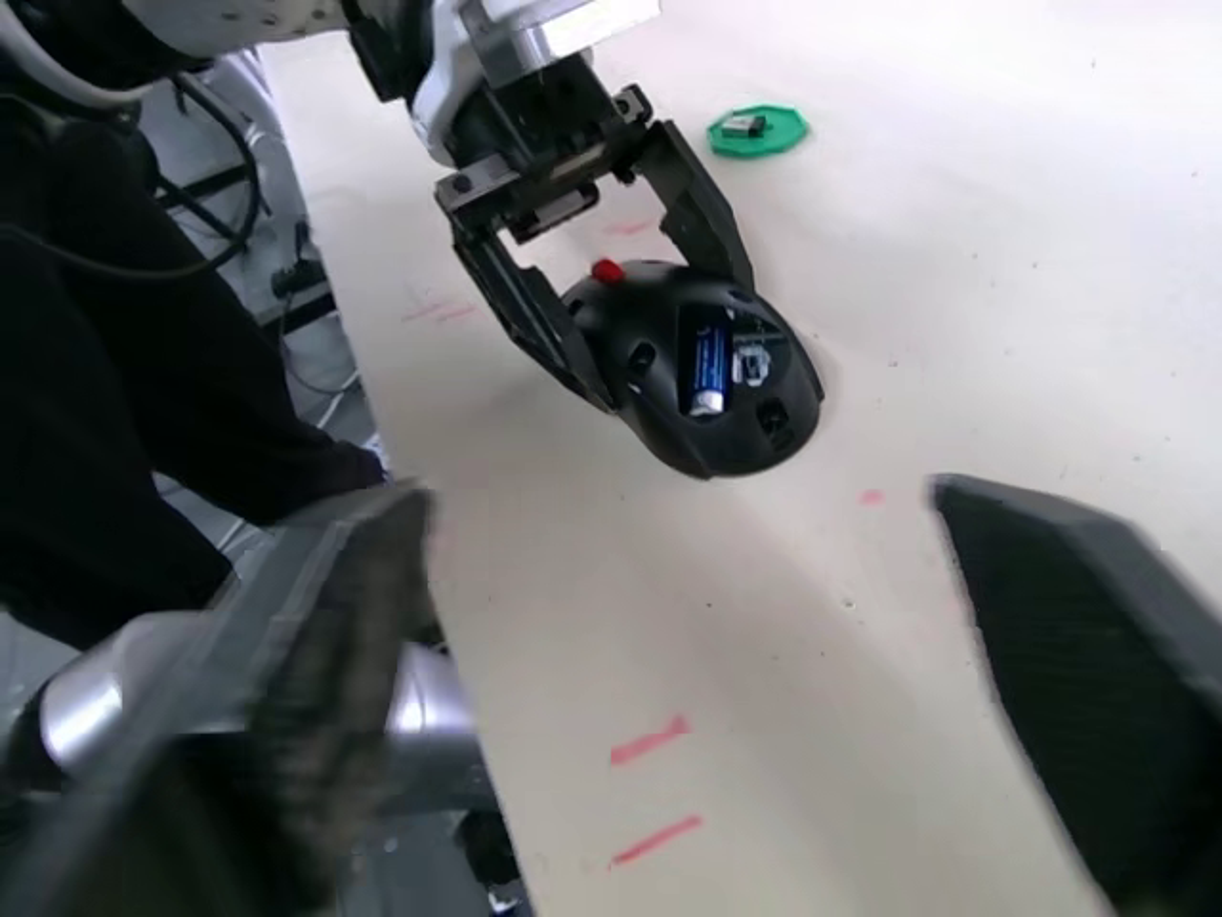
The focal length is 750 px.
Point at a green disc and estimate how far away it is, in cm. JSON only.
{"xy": [739, 134], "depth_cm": 35.6}
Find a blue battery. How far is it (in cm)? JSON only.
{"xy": [711, 383], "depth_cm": 22.1}
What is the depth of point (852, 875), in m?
0.147
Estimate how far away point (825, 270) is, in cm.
28.2
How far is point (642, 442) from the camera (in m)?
0.241
